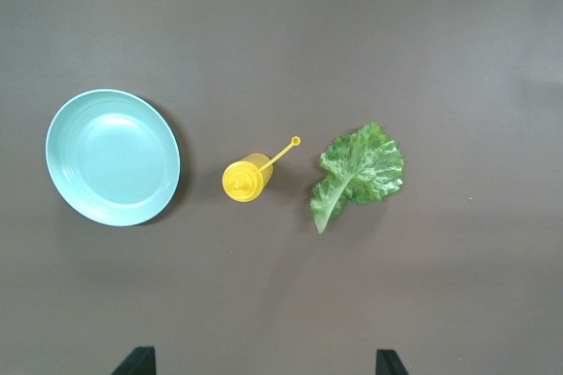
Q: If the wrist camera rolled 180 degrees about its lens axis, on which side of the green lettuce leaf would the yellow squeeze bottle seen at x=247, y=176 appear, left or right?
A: right
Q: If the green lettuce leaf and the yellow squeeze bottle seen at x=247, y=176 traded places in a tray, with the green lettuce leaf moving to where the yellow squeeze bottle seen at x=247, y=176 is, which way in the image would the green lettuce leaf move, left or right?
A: left
